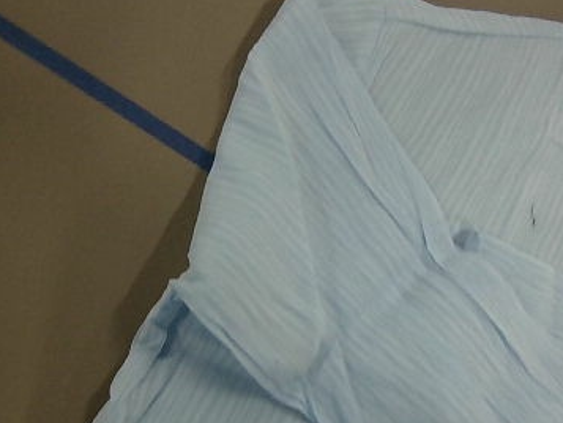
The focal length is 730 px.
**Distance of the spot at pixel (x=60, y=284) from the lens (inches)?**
13.7 inches

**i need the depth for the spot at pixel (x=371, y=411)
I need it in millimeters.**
376 millimeters

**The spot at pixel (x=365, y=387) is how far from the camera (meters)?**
0.376 meters

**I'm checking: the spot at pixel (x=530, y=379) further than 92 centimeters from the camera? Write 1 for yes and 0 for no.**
0

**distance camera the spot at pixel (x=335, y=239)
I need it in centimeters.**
39.3 centimeters

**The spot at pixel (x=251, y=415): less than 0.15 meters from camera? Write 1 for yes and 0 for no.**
0

